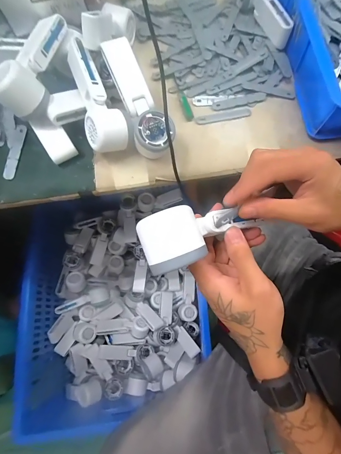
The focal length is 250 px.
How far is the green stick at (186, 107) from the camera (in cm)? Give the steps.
Endpoints: (181, 94), (191, 121)
Real size: about 4.9 cm
Apparent size = sqrt((191 - 181)^2 + (121 - 94)^2) = 29 px
Depth = focal length * real size / apparent size = 250 * 4.9 / 29 = 42.2 cm
